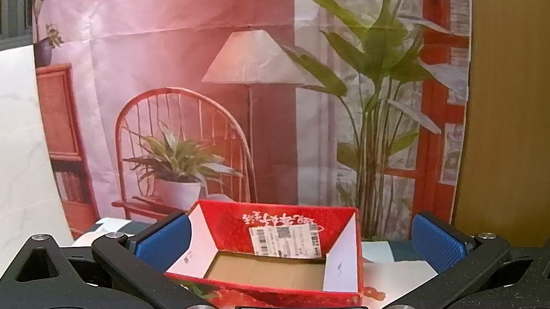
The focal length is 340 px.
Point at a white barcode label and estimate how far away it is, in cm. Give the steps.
Position in the image: (290, 240)
Endpoints: (252, 244), (319, 240)
Apparent size = √((319 − 252)² + (244 − 240)²) = 67 px
Physical size ≈ 13.7 cm
Distance = focal length × physical size ÷ apparent size = 340 × 13.7 ÷ 67 = 69.5 cm
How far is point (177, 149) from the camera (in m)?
0.89
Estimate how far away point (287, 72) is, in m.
0.80
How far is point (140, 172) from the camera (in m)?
0.92
